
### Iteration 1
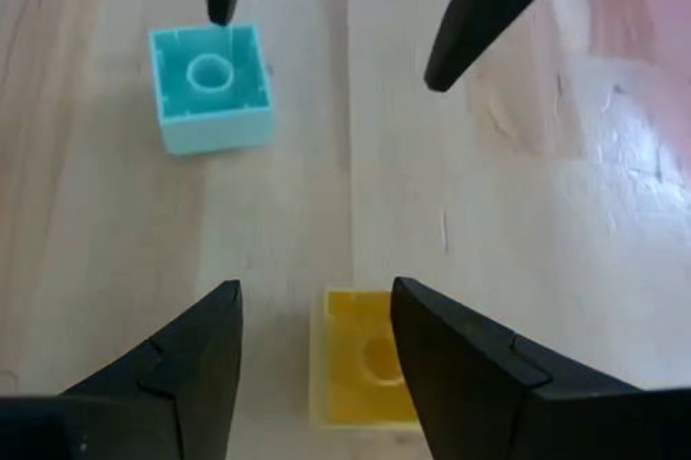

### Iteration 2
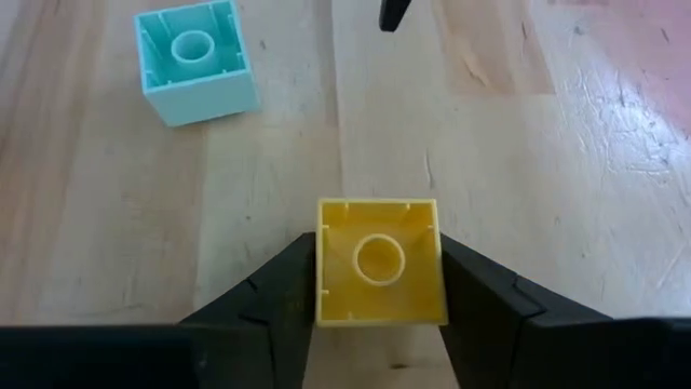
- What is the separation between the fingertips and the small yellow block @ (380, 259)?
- Distance is 1.5 centimetres.
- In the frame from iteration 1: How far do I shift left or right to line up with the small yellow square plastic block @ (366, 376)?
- Roughly 1.0 centimetres right.
